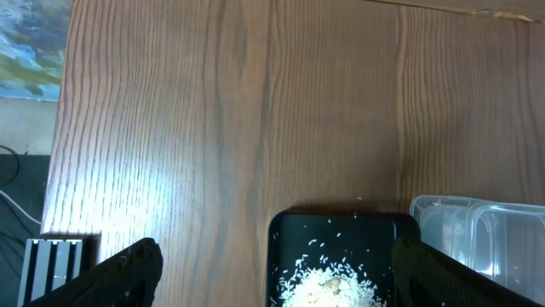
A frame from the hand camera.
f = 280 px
<question>How far must the arm move sideways so the gripper is aligned with the black tray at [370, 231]? Roughly is fine.</question>
<answer>5 inches to the right</answer>
<question>Would a 11 inches advance of the TCP along its approach vector fall short of the black tray? Write 1 for yes and 0 for no.</question>
<answer>0</answer>
